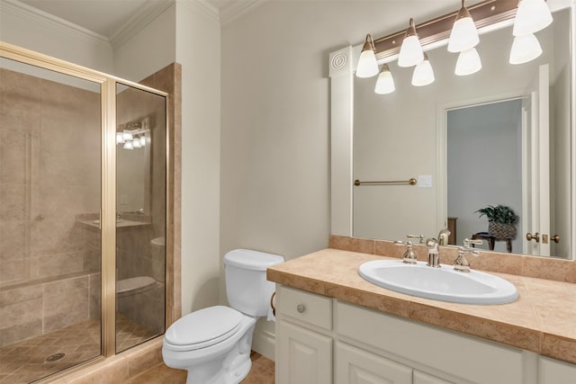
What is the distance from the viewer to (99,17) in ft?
7.50

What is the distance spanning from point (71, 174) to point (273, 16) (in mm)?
1727

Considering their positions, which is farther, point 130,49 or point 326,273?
point 130,49

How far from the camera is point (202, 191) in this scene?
83.2 inches

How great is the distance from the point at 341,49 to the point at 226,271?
1532 millimetres

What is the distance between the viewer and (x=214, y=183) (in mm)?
2193

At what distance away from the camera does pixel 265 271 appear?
1.63 m

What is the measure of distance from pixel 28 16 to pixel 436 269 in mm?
3361

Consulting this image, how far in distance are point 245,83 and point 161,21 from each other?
81 centimetres

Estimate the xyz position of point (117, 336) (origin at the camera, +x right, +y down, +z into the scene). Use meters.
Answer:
(-1.10, 0.94, 1.75)

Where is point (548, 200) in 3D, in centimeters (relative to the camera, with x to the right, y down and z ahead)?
(98, 3, 102)

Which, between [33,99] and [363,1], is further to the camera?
[33,99]

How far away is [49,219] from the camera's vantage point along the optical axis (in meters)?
1.90

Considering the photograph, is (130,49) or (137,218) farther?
(130,49)

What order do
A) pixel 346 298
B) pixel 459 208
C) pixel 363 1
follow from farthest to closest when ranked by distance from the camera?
pixel 363 1 → pixel 459 208 → pixel 346 298

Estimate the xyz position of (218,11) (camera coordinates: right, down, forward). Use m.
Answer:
(-0.55, -1.43, 2.14)

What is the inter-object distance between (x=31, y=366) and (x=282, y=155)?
194cm

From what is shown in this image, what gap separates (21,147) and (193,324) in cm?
159

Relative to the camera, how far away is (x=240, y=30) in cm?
208

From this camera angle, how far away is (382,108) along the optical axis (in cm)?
141

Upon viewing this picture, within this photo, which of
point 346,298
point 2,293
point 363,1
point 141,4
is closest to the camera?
point 346,298

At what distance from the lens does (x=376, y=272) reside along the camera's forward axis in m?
1.12

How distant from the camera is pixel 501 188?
3.58ft
